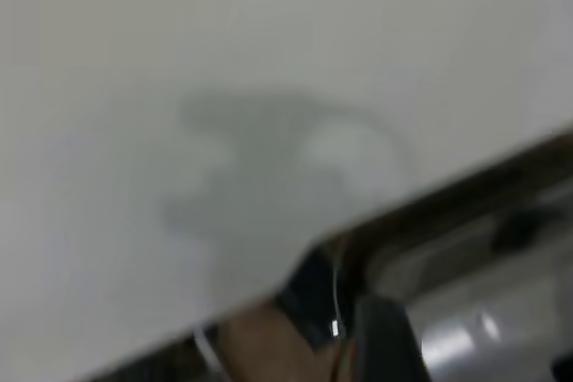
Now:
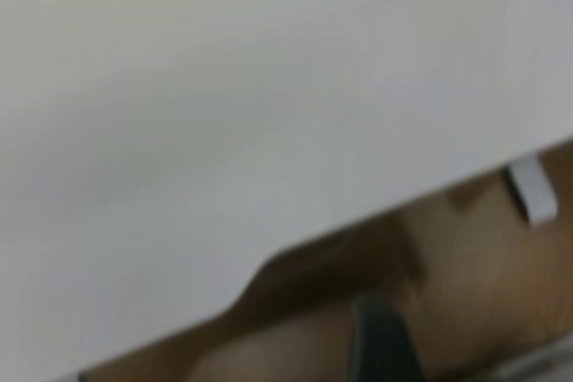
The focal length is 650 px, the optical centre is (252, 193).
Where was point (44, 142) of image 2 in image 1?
[96, 167]
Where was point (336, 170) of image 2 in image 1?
[373, 166]
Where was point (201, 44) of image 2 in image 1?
[230, 48]
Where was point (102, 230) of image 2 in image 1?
[163, 243]
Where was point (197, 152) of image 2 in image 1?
[239, 162]
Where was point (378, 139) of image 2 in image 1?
[415, 130]
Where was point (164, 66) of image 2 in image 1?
[196, 77]
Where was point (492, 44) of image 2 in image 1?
[538, 10]
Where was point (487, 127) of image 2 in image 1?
[527, 105]
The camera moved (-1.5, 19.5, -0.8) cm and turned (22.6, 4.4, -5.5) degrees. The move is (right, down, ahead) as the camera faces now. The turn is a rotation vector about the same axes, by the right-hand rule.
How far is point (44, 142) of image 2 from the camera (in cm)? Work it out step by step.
Same point in image 1: (96, 167)
Lens distortion: small
Corrected for the turn = (96, 167) rotated by (-22.6, -4.4, 5.5) degrees = (21, 416)
Shift in y = 416 - 142 = 274 px
Pixels from centre = 416 - 193 = 223 px
Depth = (focal length * move down - pixels from centre * move ahead) / shift = (650 * 19.5 - 223 * (-0.8)) / 274 = (12675 - (-178.4)) / 274 = 12853.4 / 274 = 46.9 cm
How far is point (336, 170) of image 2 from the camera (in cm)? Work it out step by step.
Same point in image 1: (373, 166)
Lens distortion: small
Corrected for the turn = (373, 166) rotated by (-22.6, -4.4, 5.5) degrees = (317, 441)
Shift in y = 441 - 170 = 271 px
Pixels from centre = 441 - 193 = 248 px
Depth = (focal length * move down - pixels from centre * move ahead) / shift = (650 * 19.5 - 248 * (-0.8)) / 271 = (12675 - (-198.4)) / 271 = 12873.4 / 271 = 47.5 cm
